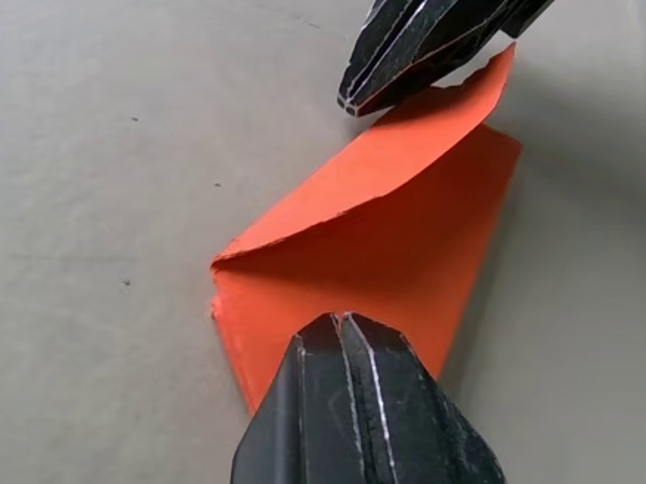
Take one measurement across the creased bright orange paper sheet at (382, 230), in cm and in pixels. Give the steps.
Real span ≈ 5.0 cm
Opposite edges: (327, 163), (459, 325)
Span in pixels = √((459 - 327)² + (325 - 163)²) = 209 px
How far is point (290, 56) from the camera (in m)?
0.171
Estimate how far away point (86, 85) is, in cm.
13.9
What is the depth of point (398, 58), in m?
0.148
